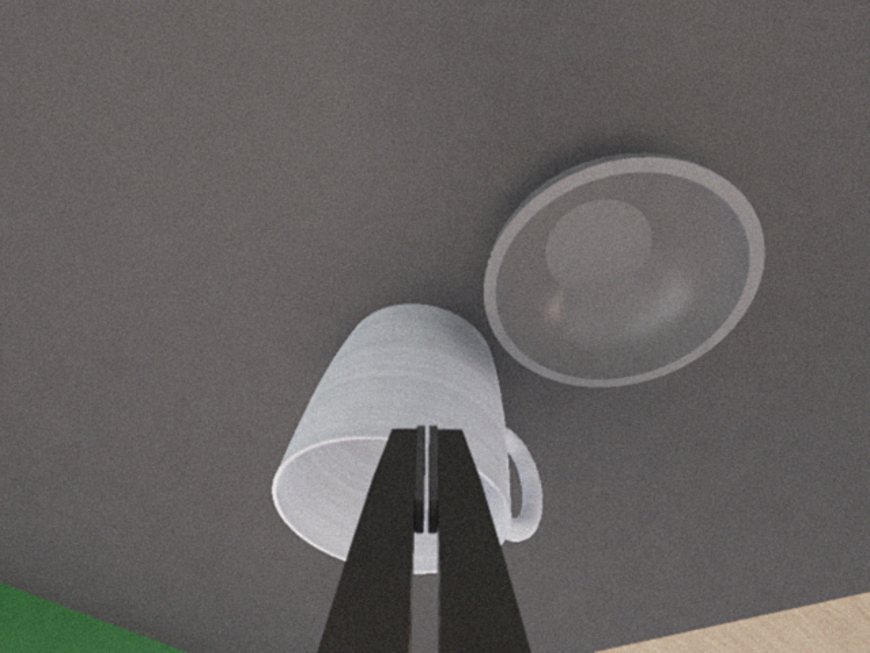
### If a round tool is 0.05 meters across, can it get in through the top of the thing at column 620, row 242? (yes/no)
Yes.

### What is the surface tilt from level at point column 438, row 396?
89 deg.

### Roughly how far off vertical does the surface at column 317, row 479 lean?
1 deg.

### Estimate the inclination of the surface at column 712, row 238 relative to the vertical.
31 deg.

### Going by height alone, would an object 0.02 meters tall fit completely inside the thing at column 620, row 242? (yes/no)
Yes.

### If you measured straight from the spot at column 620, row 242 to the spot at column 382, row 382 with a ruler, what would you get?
0.12 meters.

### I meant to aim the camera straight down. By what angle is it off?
37 deg.

